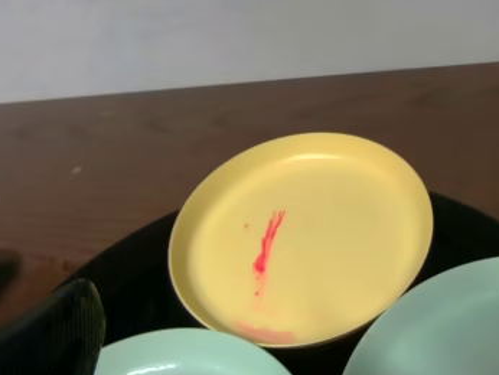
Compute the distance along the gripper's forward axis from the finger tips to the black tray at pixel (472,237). Roughly 191 mm.
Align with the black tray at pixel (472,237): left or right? Right.
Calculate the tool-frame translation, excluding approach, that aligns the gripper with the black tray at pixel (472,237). 103 mm to the right, then 122 mm down.
